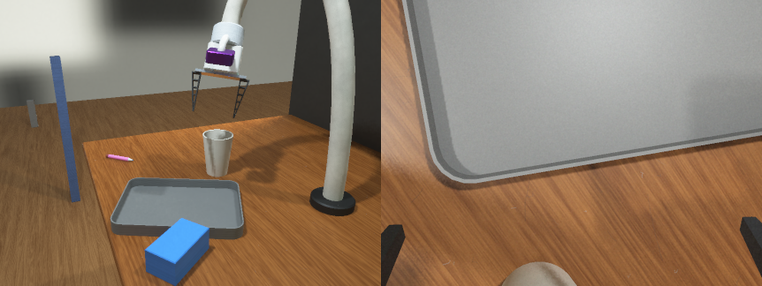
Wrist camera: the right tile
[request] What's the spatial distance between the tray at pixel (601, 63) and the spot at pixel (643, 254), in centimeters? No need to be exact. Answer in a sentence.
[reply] The distance of the tray at pixel (601, 63) from the spot at pixel (643, 254) is about 13 centimeters.
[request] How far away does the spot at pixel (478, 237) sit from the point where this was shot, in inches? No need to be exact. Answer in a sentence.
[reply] From the lens, the spot at pixel (478, 237) is about 11 inches away.
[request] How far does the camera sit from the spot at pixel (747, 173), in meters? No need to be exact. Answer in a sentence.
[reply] The spot at pixel (747, 173) lies at roughly 0.31 meters from the camera.
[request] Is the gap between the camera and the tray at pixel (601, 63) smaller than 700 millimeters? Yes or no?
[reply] Yes.
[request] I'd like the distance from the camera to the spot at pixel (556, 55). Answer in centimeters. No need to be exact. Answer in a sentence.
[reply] From the viewpoint of this photo, the spot at pixel (556, 55) is 29 centimeters away.
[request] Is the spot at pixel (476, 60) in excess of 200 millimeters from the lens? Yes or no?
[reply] Yes.
